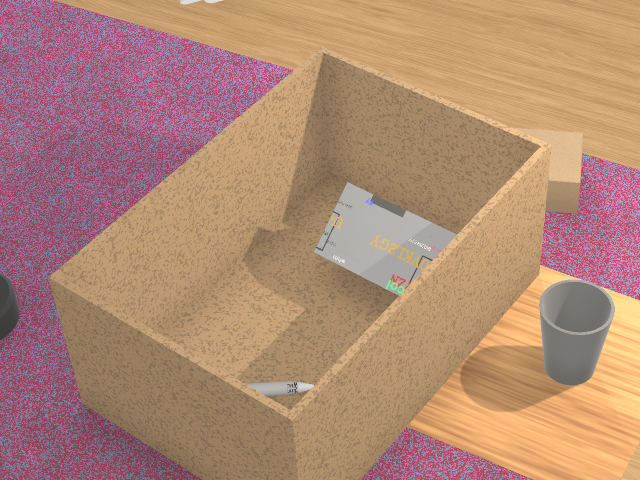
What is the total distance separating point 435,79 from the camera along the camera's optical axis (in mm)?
2980

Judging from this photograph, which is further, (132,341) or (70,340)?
(70,340)

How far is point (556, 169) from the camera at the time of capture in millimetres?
1417

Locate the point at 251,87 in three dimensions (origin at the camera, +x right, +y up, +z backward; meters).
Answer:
(-0.079, 0.176, -1.604)

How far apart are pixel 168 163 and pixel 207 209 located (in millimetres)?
221

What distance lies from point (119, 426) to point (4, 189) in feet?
1.18

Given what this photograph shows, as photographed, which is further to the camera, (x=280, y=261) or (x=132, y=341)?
(x=280, y=261)

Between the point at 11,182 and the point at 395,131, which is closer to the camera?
the point at 395,131

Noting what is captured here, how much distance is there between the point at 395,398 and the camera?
1.20 metres

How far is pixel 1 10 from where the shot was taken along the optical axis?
1.73 metres

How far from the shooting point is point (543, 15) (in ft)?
10.24

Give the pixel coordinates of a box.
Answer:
[380, 240]

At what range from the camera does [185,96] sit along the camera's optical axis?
1598 mm

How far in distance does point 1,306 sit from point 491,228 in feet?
1.55

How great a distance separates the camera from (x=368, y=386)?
1142 millimetres

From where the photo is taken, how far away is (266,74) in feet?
5.31

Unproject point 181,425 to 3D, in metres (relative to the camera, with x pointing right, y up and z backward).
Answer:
(-0.117, -0.157, -1.180)

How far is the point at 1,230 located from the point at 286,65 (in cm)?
164.6
